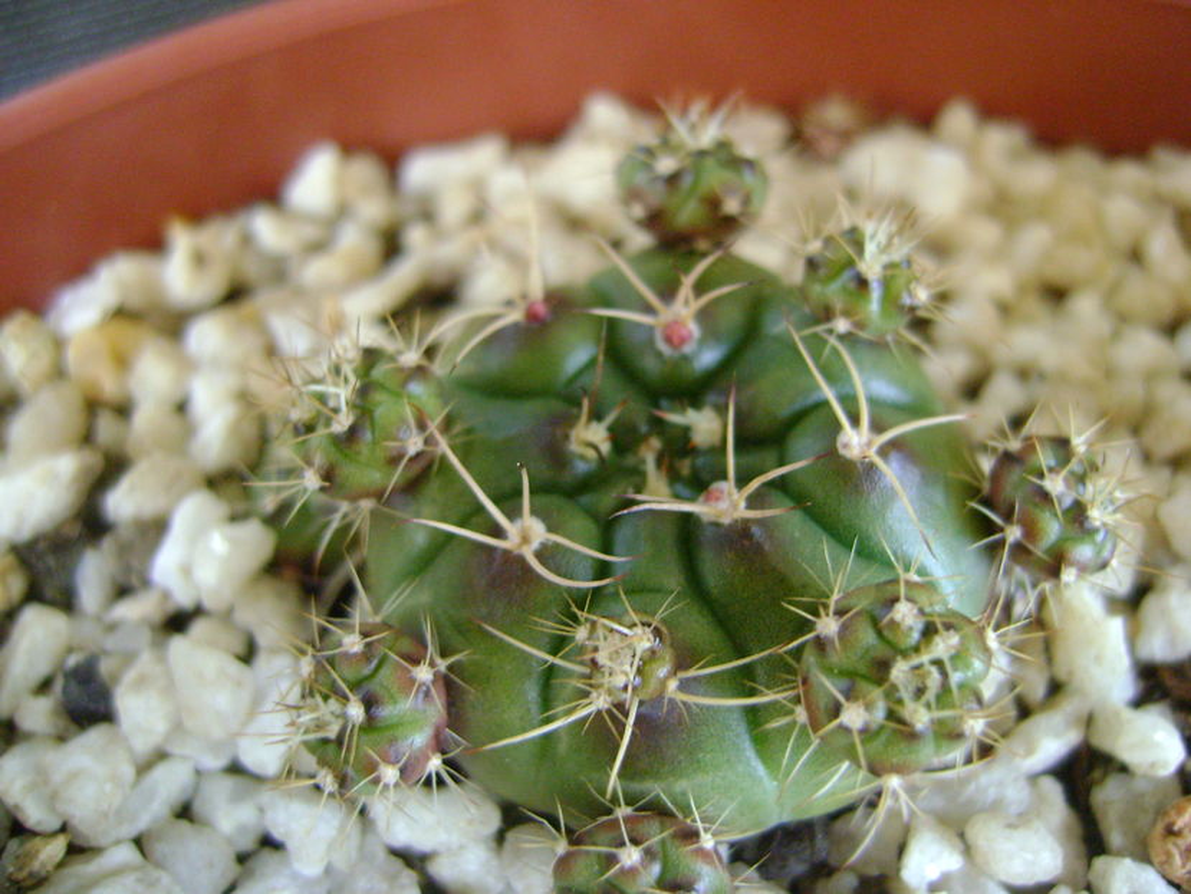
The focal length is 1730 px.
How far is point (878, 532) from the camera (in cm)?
10.1
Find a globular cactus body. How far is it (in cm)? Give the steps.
Position in the image: (675, 522)
Edge pixels: (302, 390), (986, 625)
Apparent size = sqrt((986 - 302)**2 + (625 - 390)**2) = 723 px
True size ~ 4.3 cm
Distance = focal length * true size / apparent size = 1730 * 4.3 / 723 = 10.3 cm
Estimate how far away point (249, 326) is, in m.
0.142
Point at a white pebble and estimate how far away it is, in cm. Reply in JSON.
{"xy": [270, 715], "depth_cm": 11.8}
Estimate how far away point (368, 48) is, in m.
0.152
